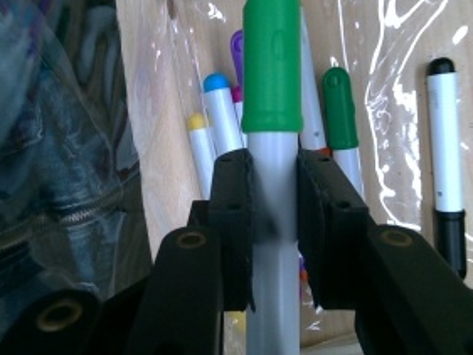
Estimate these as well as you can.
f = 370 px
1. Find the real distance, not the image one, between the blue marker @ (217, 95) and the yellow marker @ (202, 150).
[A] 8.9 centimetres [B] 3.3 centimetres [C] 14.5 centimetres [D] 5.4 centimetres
B
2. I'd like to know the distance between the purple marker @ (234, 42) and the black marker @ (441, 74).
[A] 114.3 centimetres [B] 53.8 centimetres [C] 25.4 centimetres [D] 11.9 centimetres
D
